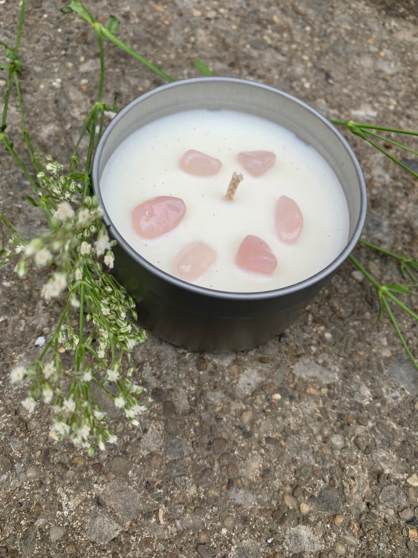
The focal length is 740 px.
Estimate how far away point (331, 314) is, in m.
0.245
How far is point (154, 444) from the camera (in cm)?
21.6
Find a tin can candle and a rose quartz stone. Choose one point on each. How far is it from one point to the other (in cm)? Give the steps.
Tin can candle: pixel (220, 219), depth ≈ 21.3 cm
Rose quartz stone: pixel (158, 216), depth ≈ 20.4 cm
Difference in the image plane ≈ 1.7 cm
Depth difference = 21.3 − 20.4 = 0.9 cm
Total distance = √(difference in the image plane² + depth difference²) = √(1.7² + 0.9²) = 1.9 cm
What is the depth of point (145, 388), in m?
0.224
